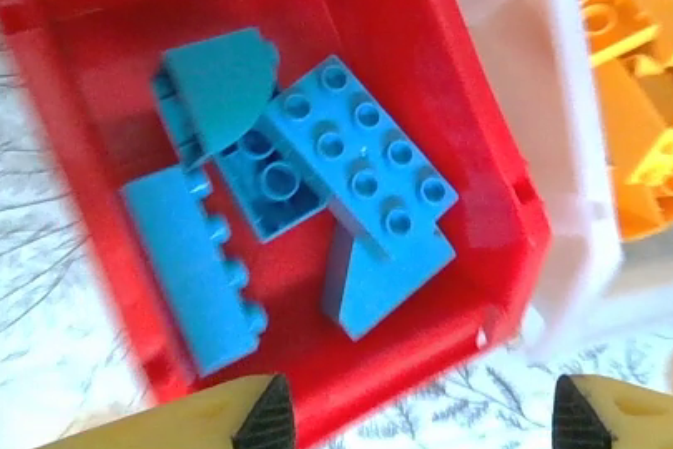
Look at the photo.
Does the small blue studded plastic brick near (x=326, y=125) appear on the left or right relative to the tool tip? Answer in a sentence.
From the hand's current position, the small blue studded plastic brick near (x=326, y=125) is to the left.
Is the blue lego near (x=218, y=325) positioned less than 2.2 inches from the arm's fingertips?
no
How far ahead, along the approach direction, is the small blue studded plastic brick near (x=326, y=125) from the gripper fingers? A rough figure will do. Answer in a sentence.
The approach-axis offset between the TCP and the small blue studded plastic brick near (x=326, y=125) is 5 inches.
